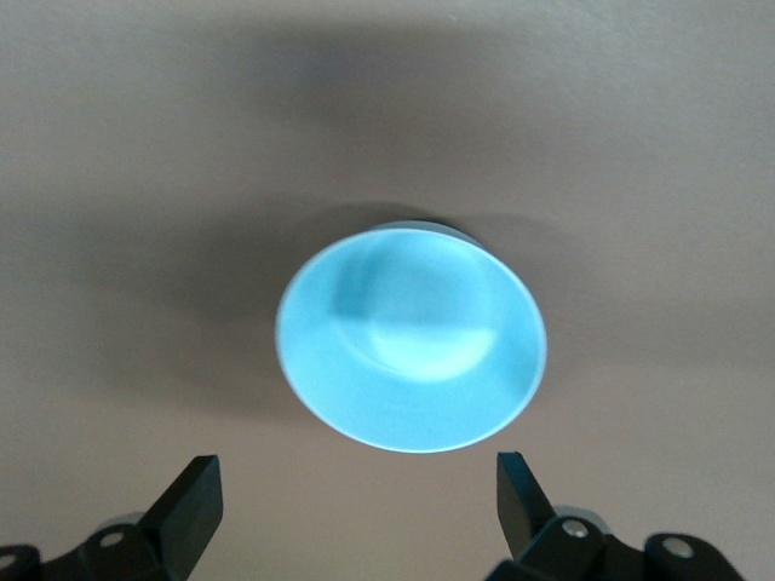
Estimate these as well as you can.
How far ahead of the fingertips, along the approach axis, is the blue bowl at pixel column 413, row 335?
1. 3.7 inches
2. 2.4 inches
1
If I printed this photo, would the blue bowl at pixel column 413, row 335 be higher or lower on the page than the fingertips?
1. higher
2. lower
1
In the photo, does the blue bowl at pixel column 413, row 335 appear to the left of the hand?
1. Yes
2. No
2
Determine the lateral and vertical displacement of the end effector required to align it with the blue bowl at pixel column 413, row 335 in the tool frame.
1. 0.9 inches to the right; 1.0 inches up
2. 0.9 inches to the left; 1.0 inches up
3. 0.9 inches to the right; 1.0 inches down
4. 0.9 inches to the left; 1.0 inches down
1
